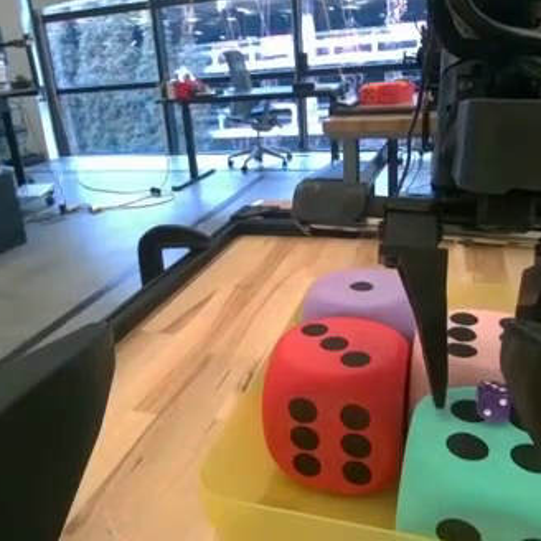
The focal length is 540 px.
For this image, determine the depth of the dice at [479, 489]. I need it in centimeters.
approx. 20.5 cm
Looking at the red die at [335, 381], how wide is it, in centimeters?
approx. 7.8 cm
Please identify which of the red die at [335, 381] and the purple die at [492, 393] is nearest the camera.
the purple die
